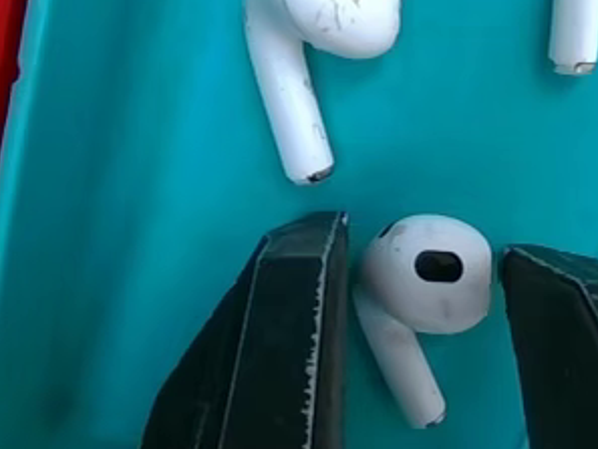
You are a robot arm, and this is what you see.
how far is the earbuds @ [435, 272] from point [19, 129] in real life 49 mm.
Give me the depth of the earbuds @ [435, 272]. 95 mm.
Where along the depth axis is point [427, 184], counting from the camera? 102 mm.
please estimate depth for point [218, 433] 62 mm.
